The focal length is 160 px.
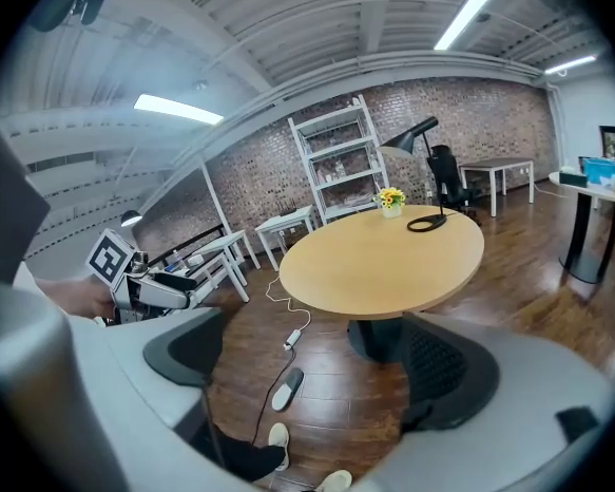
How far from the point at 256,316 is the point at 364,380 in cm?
145.4

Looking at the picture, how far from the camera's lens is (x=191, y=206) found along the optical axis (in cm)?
400.5

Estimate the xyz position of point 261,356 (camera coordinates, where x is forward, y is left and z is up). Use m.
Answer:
(1.296, 0.431, -1.018)

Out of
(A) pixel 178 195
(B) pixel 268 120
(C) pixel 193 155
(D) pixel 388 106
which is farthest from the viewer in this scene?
(A) pixel 178 195

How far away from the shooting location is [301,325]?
60.00 inches

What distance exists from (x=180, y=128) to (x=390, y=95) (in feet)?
13.30

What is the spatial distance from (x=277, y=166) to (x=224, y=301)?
275.9 centimetres

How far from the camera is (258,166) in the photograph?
311.5 cm

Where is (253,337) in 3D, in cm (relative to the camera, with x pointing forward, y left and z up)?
(155.6, 57.8, -98.1)

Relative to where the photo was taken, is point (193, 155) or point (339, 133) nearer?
point (339, 133)

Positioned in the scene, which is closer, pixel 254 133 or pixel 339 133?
pixel 339 133

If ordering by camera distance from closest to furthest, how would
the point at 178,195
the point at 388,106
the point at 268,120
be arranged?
the point at 388,106
the point at 268,120
the point at 178,195

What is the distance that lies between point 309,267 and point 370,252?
296mm

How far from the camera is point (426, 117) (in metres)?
2.02

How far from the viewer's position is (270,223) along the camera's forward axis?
8.839ft

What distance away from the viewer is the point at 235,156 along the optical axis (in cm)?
314.5

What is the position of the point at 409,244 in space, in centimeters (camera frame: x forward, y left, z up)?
(61.8, -44.3, 0.3)

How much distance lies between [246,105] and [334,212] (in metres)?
2.54

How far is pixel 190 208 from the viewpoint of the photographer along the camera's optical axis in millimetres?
4046

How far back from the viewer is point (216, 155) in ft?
10.61

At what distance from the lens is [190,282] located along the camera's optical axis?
319 mm

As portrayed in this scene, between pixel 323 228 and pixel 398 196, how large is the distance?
0.61 metres
